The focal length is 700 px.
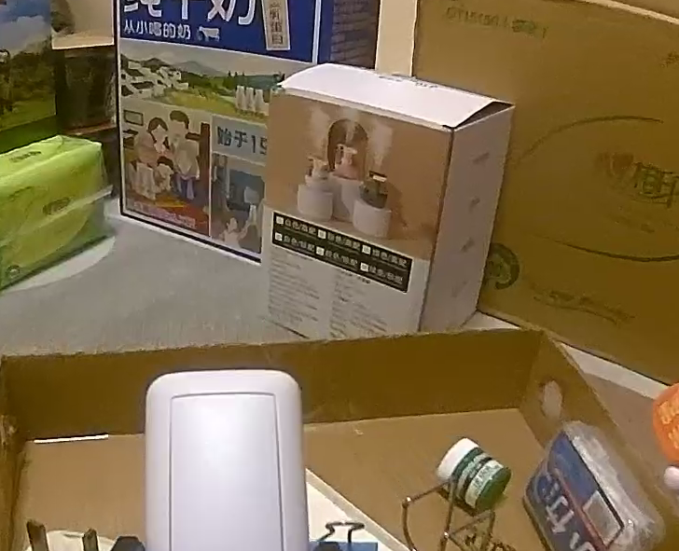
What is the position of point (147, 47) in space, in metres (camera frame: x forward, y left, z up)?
(0.589, 0.165, 0.211)

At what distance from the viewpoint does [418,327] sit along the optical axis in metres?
0.466

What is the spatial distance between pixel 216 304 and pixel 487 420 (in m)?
0.231

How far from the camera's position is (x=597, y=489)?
1.066ft

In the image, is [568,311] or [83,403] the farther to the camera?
[568,311]

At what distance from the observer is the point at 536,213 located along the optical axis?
0.534m

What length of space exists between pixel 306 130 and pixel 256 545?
351 millimetres

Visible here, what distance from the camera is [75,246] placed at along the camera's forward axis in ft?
1.952

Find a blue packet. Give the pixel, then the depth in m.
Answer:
[587, 515], 0.325 m

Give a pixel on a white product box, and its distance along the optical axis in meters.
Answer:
(381, 198), 0.443 meters

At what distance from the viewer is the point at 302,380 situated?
406 mm

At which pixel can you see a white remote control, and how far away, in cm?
(225, 533), 13.8 cm

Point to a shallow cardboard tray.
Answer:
(270, 356)

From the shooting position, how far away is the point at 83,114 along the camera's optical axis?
2.161ft

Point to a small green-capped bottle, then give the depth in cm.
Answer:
(475, 473), 36.6 cm

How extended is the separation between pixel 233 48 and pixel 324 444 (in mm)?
328

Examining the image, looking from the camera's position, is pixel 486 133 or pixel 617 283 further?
pixel 617 283

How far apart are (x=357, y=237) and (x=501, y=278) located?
0.542 ft

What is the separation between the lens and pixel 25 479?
347 millimetres

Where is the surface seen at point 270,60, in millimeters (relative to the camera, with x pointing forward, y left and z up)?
(536, 50, 173)

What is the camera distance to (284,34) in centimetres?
52.0

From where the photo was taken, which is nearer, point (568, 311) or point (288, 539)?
point (288, 539)
